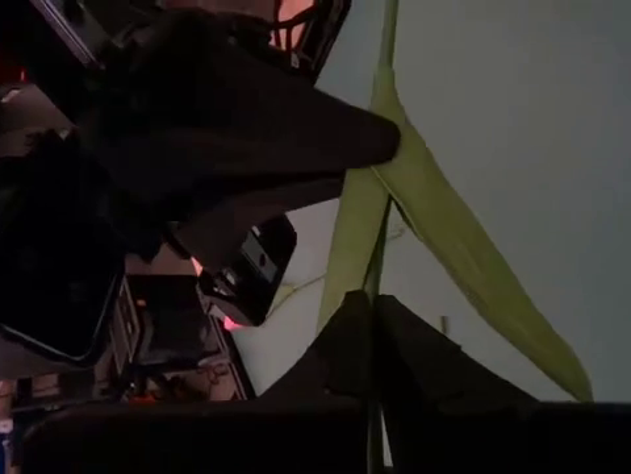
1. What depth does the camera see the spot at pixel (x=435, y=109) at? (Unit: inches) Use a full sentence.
Relative to the camera, the spot at pixel (x=435, y=109) sits at a depth of 14.0 in.
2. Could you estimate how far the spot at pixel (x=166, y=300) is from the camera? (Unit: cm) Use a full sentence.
The estimated depth of the spot at pixel (x=166, y=300) from the camera is 242.7 cm.
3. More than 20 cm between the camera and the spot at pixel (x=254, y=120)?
no
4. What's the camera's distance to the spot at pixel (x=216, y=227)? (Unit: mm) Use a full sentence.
The spot at pixel (x=216, y=227) is at a depth of 141 mm.
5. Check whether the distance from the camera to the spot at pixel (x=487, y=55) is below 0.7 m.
yes
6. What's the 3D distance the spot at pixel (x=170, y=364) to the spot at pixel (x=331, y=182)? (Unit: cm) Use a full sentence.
The spot at pixel (x=331, y=182) lies at a distance from the spot at pixel (x=170, y=364) of about 262.2 cm.
